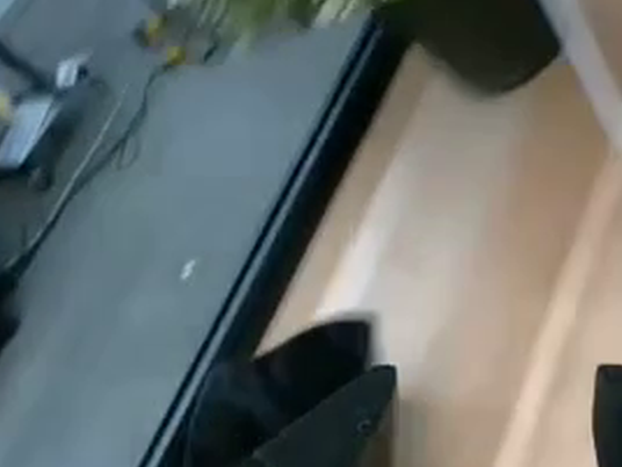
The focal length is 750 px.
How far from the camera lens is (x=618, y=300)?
249 millimetres

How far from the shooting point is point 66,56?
12.463 ft

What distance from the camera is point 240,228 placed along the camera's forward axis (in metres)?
2.10

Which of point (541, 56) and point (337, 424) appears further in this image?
point (541, 56)

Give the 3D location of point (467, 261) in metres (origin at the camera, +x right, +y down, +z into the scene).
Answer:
(0.065, 0.012, 0.305)

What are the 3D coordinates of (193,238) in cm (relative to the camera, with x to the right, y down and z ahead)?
(-32.3, 1.6, 222.1)

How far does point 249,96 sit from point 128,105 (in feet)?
2.56

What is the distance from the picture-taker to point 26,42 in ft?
13.67

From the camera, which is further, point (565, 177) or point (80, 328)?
point (80, 328)

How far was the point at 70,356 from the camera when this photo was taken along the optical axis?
2306mm

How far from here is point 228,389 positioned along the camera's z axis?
315mm

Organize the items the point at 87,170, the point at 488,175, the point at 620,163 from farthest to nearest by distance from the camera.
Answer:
1. the point at 87,170
2. the point at 488,175
3. the point at 620,163

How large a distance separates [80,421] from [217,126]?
999 millimetres

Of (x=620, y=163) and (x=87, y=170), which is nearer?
(x=620, y=163)

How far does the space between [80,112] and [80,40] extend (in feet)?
2.06

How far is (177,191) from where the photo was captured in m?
2.44

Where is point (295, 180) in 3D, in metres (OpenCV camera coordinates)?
(-0.006, -0.027, 0.388)

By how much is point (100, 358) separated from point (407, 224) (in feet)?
6.51

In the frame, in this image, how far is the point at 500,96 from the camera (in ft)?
1.15

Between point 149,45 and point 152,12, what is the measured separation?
256mm

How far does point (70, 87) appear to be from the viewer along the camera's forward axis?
134.58 inches

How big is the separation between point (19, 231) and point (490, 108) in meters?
2.96

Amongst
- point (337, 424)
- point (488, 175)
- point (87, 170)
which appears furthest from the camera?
point (87, 170)
